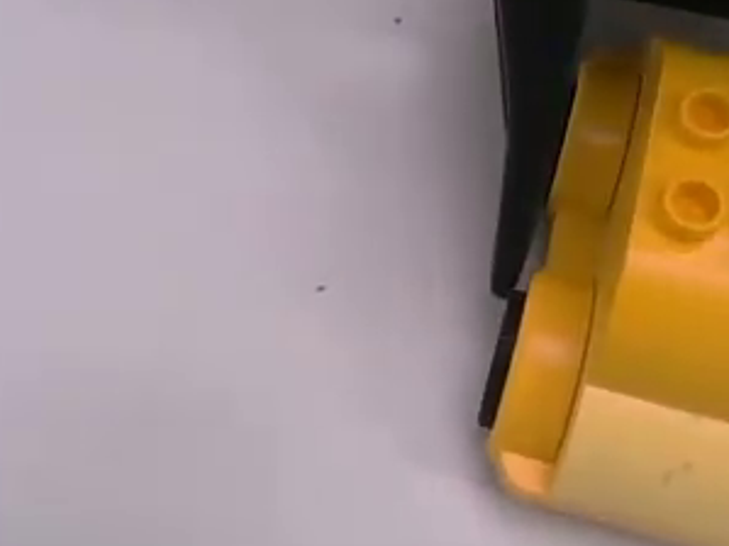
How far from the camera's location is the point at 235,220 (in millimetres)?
209

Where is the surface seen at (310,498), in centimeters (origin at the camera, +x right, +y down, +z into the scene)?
(-1.0, 4.3, 18.7)

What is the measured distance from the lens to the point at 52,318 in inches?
7.94

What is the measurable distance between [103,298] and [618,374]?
0.359 feet

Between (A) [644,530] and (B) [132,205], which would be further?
(B) [132,205]

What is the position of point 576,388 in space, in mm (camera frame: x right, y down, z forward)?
(35, 19, 159)

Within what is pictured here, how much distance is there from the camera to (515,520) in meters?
0.185

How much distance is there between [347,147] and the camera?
0.214 m

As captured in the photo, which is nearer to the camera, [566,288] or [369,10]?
[566,288]

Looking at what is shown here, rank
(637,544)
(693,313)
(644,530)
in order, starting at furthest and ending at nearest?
(637,544) → (644,530) → (693,313)

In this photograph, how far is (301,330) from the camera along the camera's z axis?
0.654ft

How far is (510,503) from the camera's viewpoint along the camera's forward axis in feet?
0.610

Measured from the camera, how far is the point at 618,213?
0.159 m

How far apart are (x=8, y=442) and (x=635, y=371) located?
12.3cm

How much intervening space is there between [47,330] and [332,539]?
7.3 centimetres

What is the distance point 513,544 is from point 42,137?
0.135 metres

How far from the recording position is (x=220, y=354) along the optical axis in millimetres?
198

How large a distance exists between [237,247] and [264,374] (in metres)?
0.029

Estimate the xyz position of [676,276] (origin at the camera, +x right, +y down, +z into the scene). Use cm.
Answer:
(4.6, 0.0, 14.1)

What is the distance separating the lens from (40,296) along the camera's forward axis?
204 mm

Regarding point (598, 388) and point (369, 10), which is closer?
point (598, 388)

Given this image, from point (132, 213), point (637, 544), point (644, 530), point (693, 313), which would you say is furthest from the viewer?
point (132, 213)

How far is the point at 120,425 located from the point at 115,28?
0.318 ft
